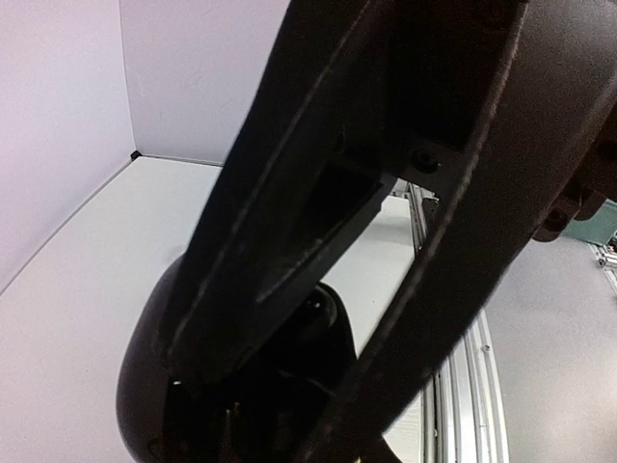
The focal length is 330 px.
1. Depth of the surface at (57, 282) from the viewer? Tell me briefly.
About 460 millimeters.
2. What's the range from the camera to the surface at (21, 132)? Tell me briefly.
Estimated at 439 millimeters.
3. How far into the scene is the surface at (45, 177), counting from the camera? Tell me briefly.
Estimated at 526 millimeters.
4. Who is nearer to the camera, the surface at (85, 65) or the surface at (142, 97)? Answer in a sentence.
It's the surface at (85, 65).
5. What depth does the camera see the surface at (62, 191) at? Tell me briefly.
Approximately 583 millimeters.
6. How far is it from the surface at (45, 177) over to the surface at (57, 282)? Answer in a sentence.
It comes to 230 millimeters.
